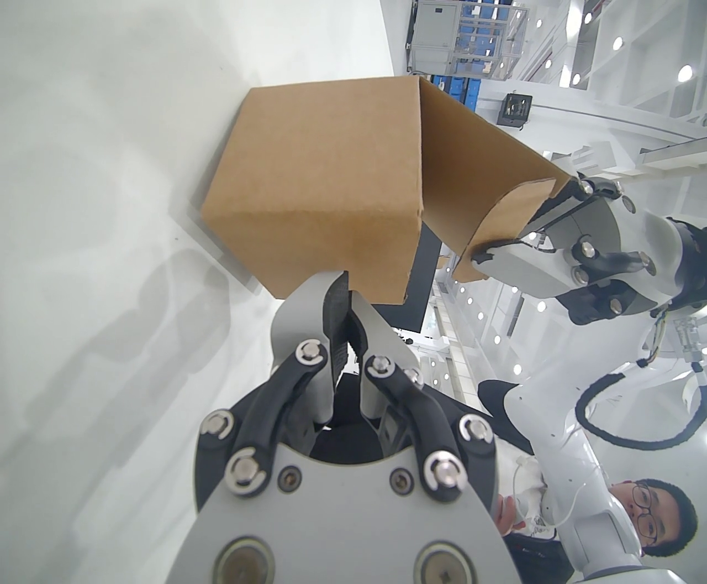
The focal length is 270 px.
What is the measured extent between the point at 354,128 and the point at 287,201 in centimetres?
4.6

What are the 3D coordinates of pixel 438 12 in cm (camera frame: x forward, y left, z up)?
(436.6, -168.7, 510.1)

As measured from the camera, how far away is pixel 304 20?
160mm

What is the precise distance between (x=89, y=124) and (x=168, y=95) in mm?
32

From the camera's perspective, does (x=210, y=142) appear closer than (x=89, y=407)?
No

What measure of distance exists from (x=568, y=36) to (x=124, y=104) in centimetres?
857.8

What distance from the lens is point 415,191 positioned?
9.3 centimetres

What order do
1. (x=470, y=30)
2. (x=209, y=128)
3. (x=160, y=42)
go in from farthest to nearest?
(x=470, y=30), (x=209, y=128), (x=160, y=42)

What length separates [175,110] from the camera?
0.296ft

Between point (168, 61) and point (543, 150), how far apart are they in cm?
835.3

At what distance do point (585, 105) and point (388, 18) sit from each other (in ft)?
17.542

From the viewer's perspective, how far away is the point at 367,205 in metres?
0.093

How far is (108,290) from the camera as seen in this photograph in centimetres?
8.0

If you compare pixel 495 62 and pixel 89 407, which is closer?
pixel 89 407

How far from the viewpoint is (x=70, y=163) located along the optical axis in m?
0.063

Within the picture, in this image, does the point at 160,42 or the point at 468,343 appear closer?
the point at 160,42

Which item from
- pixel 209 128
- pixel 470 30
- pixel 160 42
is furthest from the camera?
pixel 470 30

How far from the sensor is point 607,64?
4.446 meters

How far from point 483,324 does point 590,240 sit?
269.46 inches

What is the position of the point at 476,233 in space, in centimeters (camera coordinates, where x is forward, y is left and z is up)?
(11.6, -5.9, 2.8)

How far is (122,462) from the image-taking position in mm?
92

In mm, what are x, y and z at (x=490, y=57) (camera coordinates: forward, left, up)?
(4878, -2887, 4732)

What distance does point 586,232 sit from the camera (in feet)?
0.464
